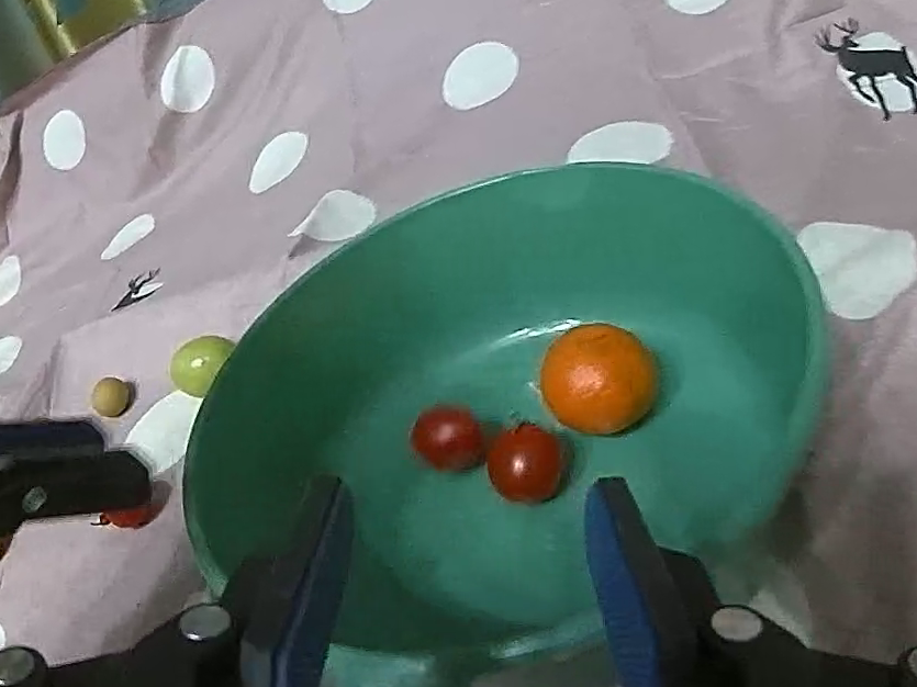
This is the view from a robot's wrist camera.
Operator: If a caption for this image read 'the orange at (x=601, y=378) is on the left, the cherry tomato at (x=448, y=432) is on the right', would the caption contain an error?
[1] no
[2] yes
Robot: 2
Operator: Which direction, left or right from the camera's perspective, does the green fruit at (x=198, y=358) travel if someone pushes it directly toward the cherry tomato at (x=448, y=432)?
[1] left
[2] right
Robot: 2
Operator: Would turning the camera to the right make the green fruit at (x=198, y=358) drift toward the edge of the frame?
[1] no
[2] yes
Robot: 2
